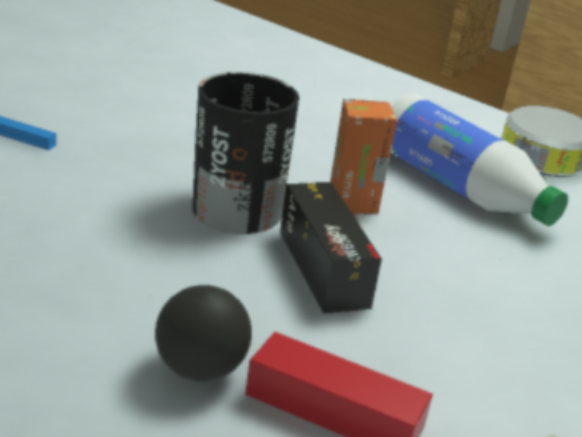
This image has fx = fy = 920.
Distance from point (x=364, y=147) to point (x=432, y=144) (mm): 93
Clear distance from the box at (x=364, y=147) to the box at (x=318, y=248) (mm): 29
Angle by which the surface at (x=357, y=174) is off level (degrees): 90
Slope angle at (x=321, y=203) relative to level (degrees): 0
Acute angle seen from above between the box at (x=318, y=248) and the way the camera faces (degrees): 21
